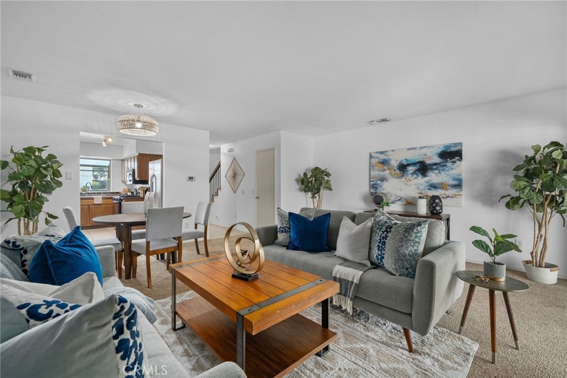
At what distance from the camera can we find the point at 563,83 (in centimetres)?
301

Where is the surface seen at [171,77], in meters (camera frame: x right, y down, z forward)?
(-1.28, -1.27, 2.79)

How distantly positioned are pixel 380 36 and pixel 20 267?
2.78m

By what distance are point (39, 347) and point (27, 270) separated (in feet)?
3.50

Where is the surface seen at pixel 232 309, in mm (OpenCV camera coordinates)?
(-273, 648, 1321)

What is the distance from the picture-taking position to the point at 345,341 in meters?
1.80

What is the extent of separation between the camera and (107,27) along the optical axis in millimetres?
1943

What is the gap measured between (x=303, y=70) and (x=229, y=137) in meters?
3.80

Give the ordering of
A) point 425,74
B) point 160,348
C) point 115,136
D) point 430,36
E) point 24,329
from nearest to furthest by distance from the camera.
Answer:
point 24,329
point 160,348
point 430,36
point 425,74
point 115,136

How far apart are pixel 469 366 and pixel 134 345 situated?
1992 mm

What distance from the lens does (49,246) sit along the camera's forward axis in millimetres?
1144

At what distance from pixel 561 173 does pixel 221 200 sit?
6784 mm

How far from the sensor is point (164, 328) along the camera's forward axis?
6.43ft

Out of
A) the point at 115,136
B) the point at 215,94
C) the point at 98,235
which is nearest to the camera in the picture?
the point at 215,94

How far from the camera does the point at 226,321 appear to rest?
180 cm

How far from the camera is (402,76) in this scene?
2.77m

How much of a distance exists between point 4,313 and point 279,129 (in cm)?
508

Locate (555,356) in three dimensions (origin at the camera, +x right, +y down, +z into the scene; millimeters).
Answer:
(1861, 1148, 1682)

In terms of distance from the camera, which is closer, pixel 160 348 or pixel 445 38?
pixel 160 348

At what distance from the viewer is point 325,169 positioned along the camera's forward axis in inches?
222

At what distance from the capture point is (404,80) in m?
2.89

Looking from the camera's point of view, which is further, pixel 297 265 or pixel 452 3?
pixel 297 265

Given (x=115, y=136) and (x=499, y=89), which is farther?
(x=115, y=136)
